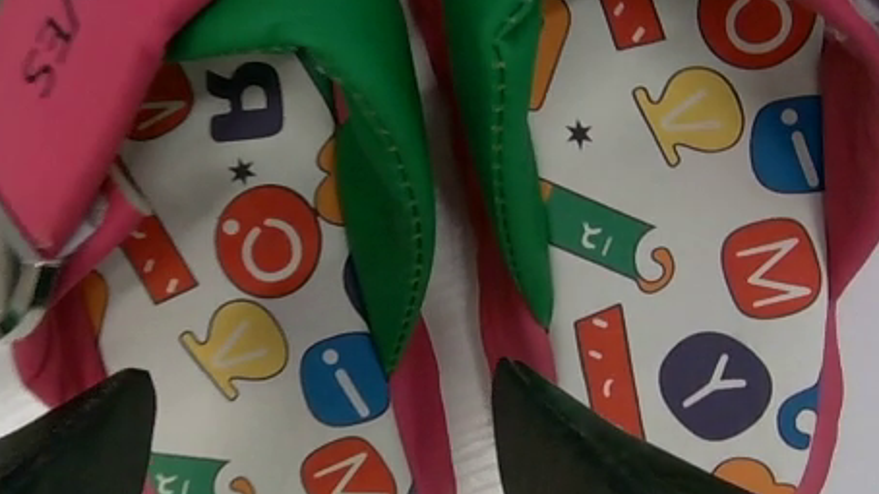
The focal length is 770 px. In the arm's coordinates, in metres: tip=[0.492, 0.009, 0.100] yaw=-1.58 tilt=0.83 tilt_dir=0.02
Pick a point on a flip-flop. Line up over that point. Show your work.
Flip-flop: at (186, 192)
Going straight down, the gripper lands at: (330, 362)
Gap right in the image ≈ -0.033 m
Gap up in the image ≈ 0.040 m
Image right, in the arm's axes = (cos(yaw), sin(yaw)) = (cos(-1.58), sin(-1.58)) = (-0.009, -1.000)
Image up, in the arm's axes = (-sin(yaw), cos(yaw)) = (1.000, -0.009)
Move = gap right * image right + gap up * image up = -0.033 * (-0.009, -1.000) + 0.040 * (1.000, -0.009) = (0.040, 0.033) m
New position = tip + move = (0.492, 0.009) + (0.040, 0.033) = (0.532, 0.042) m
Distance to move = sqrt(0.040^2 + 0.033^2) = 0.052 m
Already lined up (within 0.02 m)? 0.052 >= 0.02, so no
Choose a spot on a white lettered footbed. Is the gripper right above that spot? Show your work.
White lettered footbed: at (674, 103)
Going straight down, the gripper lands at: (330, 362)
Gap right in the image ≈ 0.078 m
Gap up in the image ≈ 0.058 m
Image right, in the arm's axes = (cos(yaw), sin(yaw)) = (cos(-1.58), sin(-1.58)) = (-0.009, -1.000)
Image up, in the arm's axes = (-sin(yaw), cos(yaw)) = (1.000, -0.009)
Move = gap right * image right + gap up * image up = 0.078 * (-0.009, -1.000) + 0.058 * (1.000, -0.009) = (0.057, -0.079) m
New position = tip + move = (0.492, 0.009) + (0.057, -0.079) = (0.549, -0.070) m
Distance to move = sqrt(0.057^2 + (-0.079)^2) = 0.097 m
Lined up (within 0.02 m)? 0.097 >= 0.02, so no
